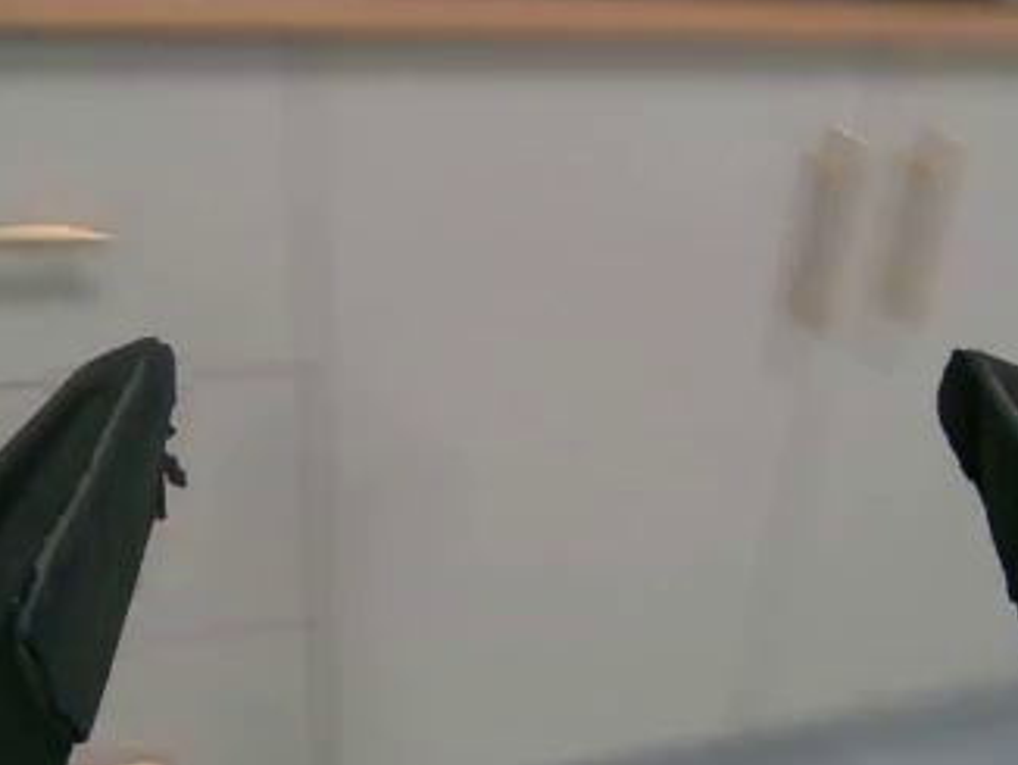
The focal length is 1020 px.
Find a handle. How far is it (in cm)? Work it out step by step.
Location: (822, 235)
Edges: (804, 329), (845, 128)
Size in the image = √((845 − 804)² + (329 − 128)²) = 205 px
Actual size ≈ 17.6 cm
Distance from the camera = focal length × actual size ÷ size in the image = 1020 × 17.6 ÷ 205 = 87.6 cm
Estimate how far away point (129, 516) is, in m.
0.113
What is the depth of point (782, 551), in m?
1.033
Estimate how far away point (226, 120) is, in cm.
66.3
